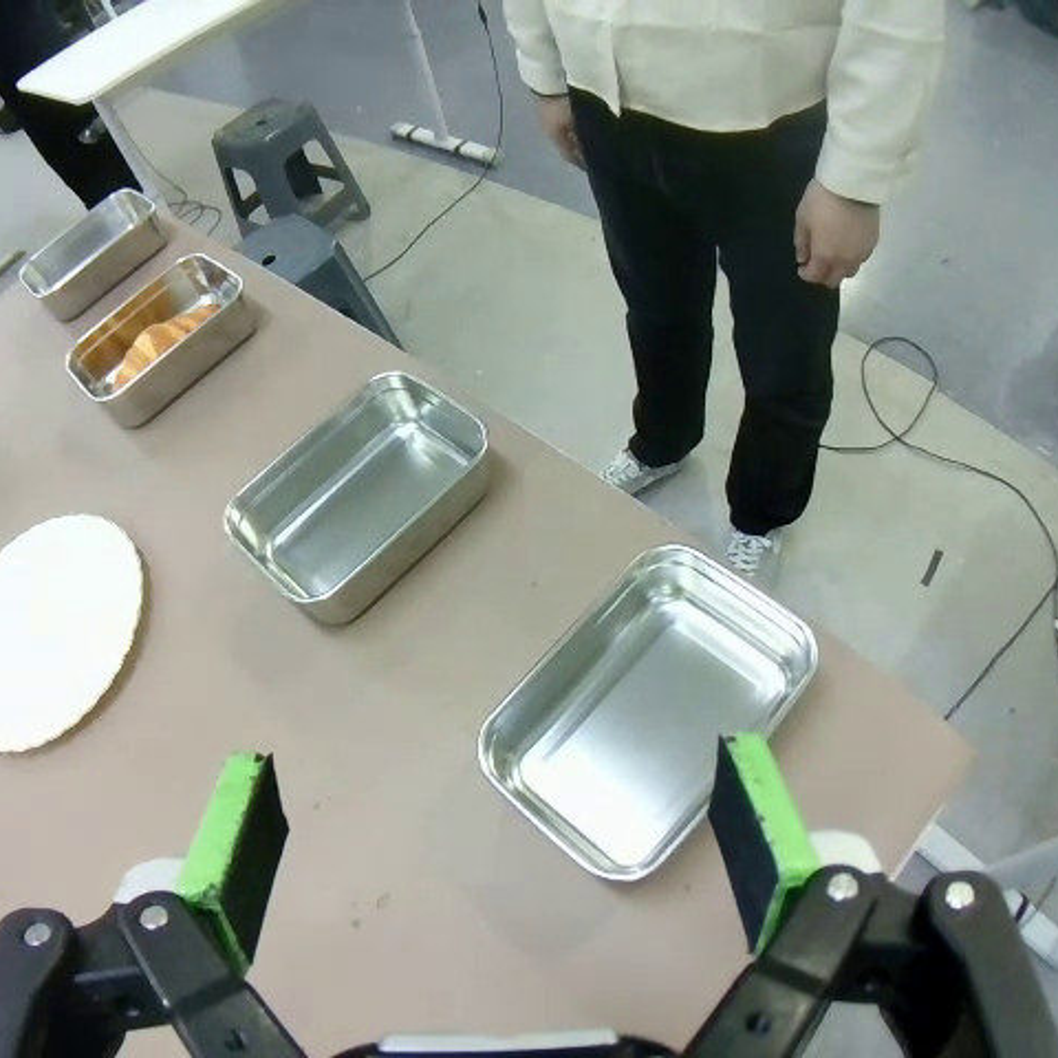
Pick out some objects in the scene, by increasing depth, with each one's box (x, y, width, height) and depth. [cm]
shallow metal tray: [478, 544, 340, 338], 47.3 cm
shallow metal tray: [225, 373, 262, 251], 61.2 cm
shallow metal tray: [66, 253, 190, 175], 79.4 cm
shallow metal tray: [20, 190, 145, 132], 83.4 cm
white table: [18, 0, 266, 201], 129.3 cm
gray plastic stool: [238, 216, 161, 132], 159.6 cm
gray plastic stool: [212, 99, 158, 137], 199.5 cm
white table: [390, 0, 108, 165], 246.7 cm

